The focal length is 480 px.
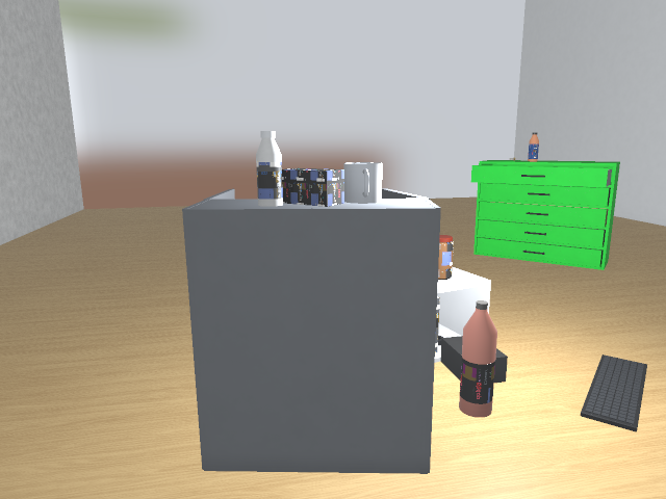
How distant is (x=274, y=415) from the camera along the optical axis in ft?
3.455

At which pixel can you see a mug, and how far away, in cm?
(362, 182), 101.7 cm

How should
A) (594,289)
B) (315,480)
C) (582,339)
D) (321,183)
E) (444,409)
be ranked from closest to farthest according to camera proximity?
(321,183), (315,480), (444,409), (582,339), (594,289)

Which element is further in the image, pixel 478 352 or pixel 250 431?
pixel 478 352

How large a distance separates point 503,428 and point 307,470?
20.56 inches

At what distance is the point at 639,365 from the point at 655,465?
0.527 m

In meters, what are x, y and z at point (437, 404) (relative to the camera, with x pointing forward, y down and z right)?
(1.354, 0.438, 0.295)

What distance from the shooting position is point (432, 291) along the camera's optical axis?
981mm

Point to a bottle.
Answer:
(269,171)

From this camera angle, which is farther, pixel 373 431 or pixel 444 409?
pixel 444 409

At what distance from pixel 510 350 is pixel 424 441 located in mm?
774

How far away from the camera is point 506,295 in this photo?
230.2cm

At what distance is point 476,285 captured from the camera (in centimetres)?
162.3

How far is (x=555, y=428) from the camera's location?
123.8 cm

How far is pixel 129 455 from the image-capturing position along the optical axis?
45.04 inches

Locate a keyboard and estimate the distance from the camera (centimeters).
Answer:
(616, 393), 137.5 centimeters

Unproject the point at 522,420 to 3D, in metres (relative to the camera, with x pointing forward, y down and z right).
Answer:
(1.276, 0.454, 0.504)

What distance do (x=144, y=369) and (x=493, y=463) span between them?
1.103 meters

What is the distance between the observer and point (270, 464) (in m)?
1.080

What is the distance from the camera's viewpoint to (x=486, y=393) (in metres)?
1.277
